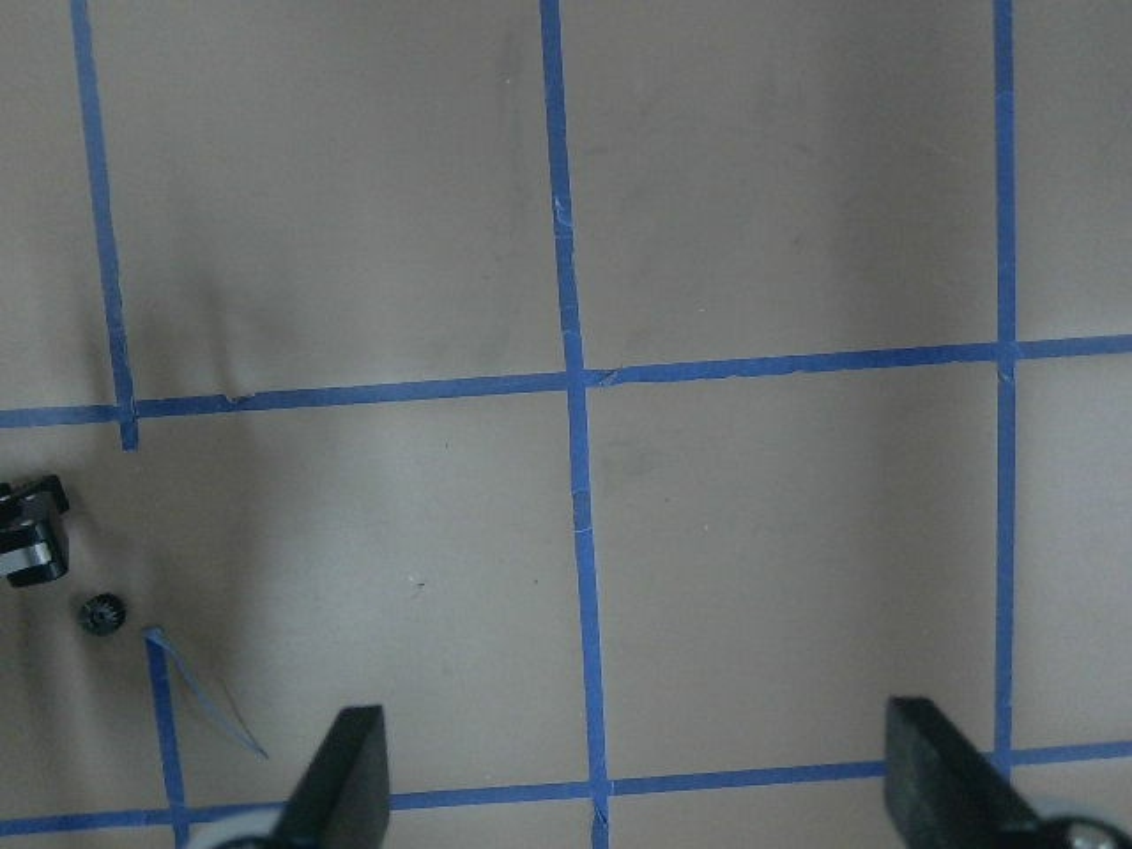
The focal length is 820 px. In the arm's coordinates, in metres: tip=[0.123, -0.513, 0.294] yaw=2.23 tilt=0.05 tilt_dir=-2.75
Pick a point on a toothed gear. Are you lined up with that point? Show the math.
Toothed gear: pixel (103, 614)
Where the gripper would land: (585, 497)
Gap right in the image ≈ -0.269 m
Gap up in the image ≈ -0.057 m
Image right, in the arm's axes = (cos(yaw), sin(yaw)) = (cos(2.23), sin(2.23)) = (-0.612, 0.790)
Image up, in the arm's axes = (-sin(yaw), cos(yaw)) = (-0.790, -0.612)
Move = gap right · image right + gap up · image up = -0.269 · (-0.612, 0.790) + (-0.057) · (-0.790, -0.612) = (0.210, -0.178) m
Target = tip + move = (0.123, -0.513) + (0.210, -0.178) = (0.333, -0.691) m
Length of the move = √(0.210² + (-0.178)²) = 0.275 m
Lined up (within 0.02 m)? 0.275 ≥ 0.02, so no
